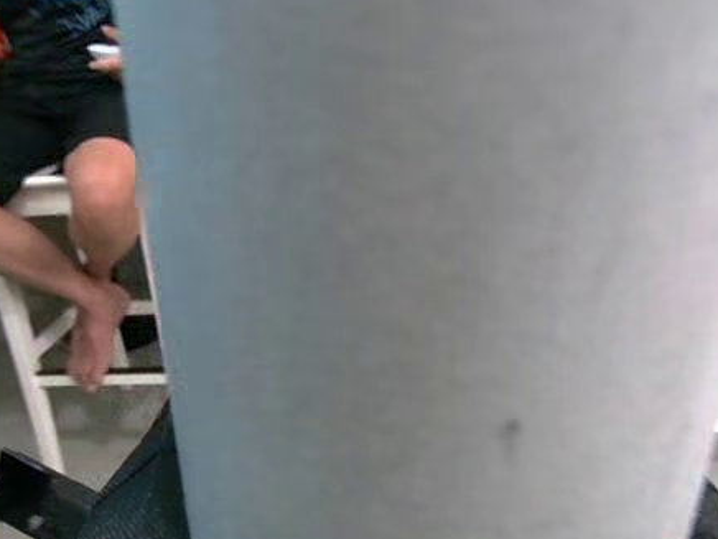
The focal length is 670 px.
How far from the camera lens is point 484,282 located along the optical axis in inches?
1.94

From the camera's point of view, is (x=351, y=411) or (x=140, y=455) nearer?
(x=351, y=411)

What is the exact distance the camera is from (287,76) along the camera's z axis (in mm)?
47

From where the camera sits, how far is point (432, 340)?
0.050 meters

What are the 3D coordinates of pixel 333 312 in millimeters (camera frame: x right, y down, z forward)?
(-2, 3, 50)

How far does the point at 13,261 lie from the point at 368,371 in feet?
3.866

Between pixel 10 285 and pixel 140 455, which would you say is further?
pixel 10 285

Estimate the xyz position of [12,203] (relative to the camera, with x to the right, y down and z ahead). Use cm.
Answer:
(-58.8, -11.2, 109.5)

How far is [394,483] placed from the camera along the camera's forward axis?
53mm

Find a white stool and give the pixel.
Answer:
(20, 327)

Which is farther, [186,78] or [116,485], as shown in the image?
[116,485]

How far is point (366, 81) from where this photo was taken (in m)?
0.047

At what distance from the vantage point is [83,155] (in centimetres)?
102.7

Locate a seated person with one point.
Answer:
(40, 104)

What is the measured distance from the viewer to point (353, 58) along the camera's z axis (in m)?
0.046

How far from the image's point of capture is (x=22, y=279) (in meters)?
1.113
